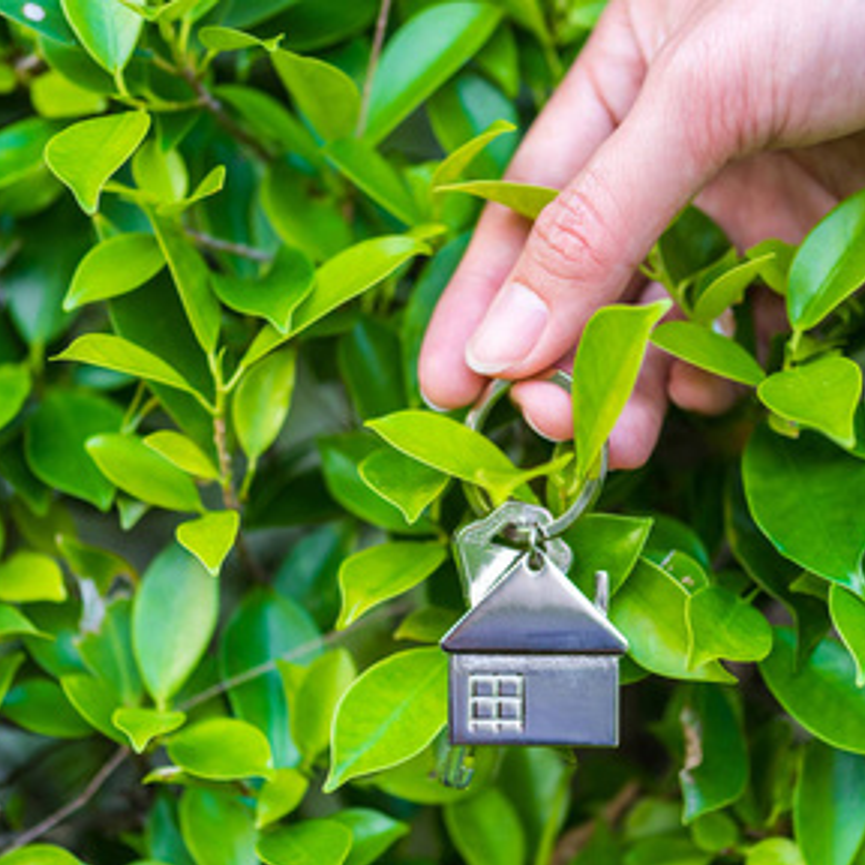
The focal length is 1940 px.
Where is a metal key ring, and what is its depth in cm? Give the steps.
Position in the image: (587, 488)
Edges: (485, 391), (575, 521)
Apparent size = √((575 − 485)² + (521 − 391)²) = 158 px
Actual size ≈ 2.5 cm
Distance from the camera = focal length × actual size / apparent size = 1940 × 2.5 / 158 = 30.7 cm
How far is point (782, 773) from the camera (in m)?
0.332
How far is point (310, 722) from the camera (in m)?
0.323
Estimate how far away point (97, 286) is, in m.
0.309
